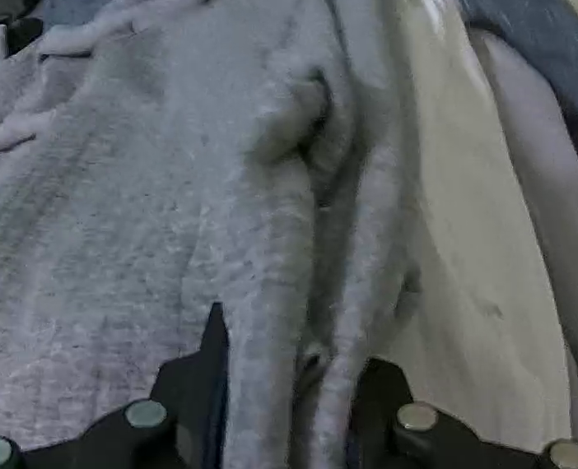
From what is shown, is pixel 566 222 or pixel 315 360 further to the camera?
pixel 566 222

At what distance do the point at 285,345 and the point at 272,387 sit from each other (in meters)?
0.01

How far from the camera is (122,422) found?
0.262 ft

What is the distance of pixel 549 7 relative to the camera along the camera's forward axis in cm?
29.4

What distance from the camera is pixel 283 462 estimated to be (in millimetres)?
83

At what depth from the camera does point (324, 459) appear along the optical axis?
8.4 cm

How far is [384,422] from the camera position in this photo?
8.5cm

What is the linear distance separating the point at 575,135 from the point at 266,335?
0.24 m

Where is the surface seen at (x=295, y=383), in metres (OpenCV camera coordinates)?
(0.001, 0.030, 0.099)

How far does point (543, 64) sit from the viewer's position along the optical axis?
0.911ft

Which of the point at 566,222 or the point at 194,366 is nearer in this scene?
the point at 194,366

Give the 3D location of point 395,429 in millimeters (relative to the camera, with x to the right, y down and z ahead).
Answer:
(18, 33, 81)

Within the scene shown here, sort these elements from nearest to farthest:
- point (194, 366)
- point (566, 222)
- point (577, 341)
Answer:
point (194, 366), point (577, 341), point (566, 222)

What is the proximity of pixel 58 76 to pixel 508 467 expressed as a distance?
560mm

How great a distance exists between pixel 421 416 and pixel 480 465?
1.5 cm

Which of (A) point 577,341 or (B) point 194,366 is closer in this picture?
(B) point 194,366

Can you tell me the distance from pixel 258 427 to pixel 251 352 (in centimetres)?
1.7

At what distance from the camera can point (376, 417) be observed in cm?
8.7

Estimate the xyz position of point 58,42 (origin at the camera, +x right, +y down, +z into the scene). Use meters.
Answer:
(-0.264, -0.215, 0.502)

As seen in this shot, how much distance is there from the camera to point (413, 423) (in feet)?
0.27

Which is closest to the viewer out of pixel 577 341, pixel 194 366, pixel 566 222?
pixel 194 366

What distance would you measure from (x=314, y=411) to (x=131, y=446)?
0.04 m

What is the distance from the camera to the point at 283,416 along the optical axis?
0.291 ft
